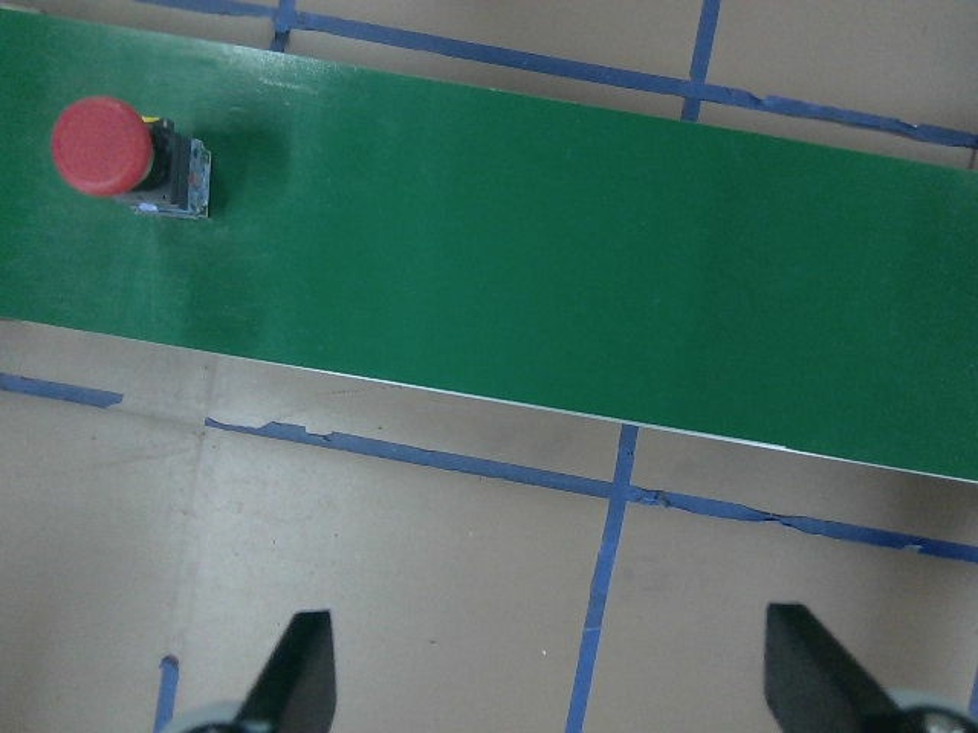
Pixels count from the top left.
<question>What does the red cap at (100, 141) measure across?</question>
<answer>0.038 m</answer>
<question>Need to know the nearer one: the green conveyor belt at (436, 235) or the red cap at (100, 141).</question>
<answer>the red cap</answer>
